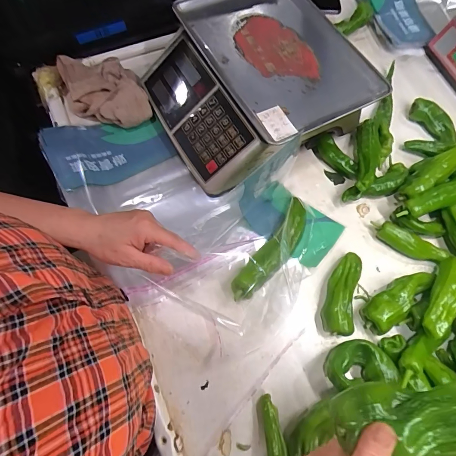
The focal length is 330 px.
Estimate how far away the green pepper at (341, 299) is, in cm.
49.4
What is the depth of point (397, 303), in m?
0.467
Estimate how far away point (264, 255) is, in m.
0.497
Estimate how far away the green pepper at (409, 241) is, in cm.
53.4
